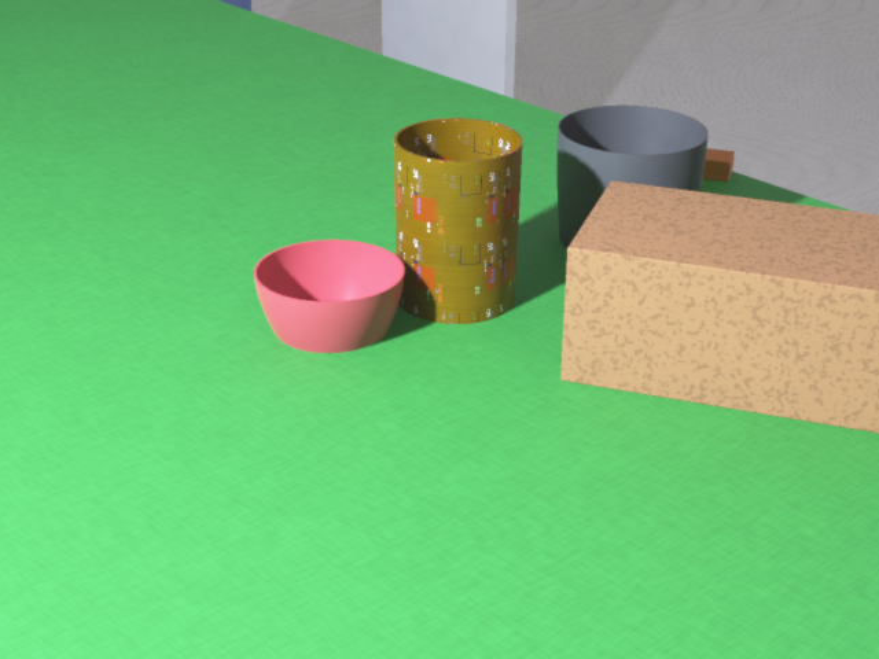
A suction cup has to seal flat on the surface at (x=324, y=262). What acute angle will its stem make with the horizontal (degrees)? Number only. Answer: 13
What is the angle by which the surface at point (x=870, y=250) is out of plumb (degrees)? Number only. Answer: 90
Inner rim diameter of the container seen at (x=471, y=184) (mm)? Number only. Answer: 91
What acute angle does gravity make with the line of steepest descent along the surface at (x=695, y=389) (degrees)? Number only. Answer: 0
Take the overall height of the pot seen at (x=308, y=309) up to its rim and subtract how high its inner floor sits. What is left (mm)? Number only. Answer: 44
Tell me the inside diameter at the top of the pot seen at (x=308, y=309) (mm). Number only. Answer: 106
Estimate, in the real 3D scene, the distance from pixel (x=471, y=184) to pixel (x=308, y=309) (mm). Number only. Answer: 147
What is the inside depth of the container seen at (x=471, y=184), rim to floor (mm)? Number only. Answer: 127
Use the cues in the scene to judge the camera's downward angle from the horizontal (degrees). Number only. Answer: 27
